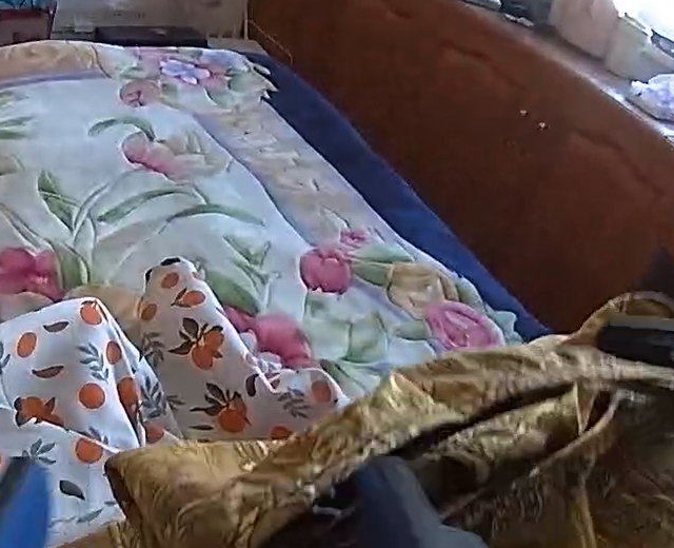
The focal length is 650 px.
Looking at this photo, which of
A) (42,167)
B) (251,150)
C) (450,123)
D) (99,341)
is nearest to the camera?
(99,341)

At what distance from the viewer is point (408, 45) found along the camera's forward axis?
1.603 meters

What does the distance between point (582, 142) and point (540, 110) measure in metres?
0.124

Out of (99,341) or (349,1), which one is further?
(349,1)

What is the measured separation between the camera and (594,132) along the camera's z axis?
4.232ft

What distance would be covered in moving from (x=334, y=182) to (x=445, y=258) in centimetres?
21.1

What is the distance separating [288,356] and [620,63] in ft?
4.073

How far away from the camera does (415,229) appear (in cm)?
97.6

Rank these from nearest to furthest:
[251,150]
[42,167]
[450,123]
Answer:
[42,167] < [251,150] < [450,123]

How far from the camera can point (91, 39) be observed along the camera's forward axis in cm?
157.9

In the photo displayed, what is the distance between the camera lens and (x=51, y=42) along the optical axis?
105.4 centimetres

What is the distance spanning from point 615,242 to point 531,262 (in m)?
0.221

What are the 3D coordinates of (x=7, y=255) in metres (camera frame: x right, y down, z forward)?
(-0.351, -0.024, 0.640)

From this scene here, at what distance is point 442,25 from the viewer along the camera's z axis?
152.0 centimetres

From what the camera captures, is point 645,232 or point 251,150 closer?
point 251,150

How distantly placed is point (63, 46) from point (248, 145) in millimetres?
408

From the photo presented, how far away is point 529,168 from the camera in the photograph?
55.80 inches

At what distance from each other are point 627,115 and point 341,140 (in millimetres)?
611

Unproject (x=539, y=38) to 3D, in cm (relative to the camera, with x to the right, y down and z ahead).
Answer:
(50.3, -55.8, 144.6)

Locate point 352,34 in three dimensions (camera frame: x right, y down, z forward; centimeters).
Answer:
(6.1, -66.1, 173.1)

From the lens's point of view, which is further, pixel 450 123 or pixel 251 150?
pixel 450 123

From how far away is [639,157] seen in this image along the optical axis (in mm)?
1224

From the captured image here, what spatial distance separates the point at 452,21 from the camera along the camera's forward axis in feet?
4.911
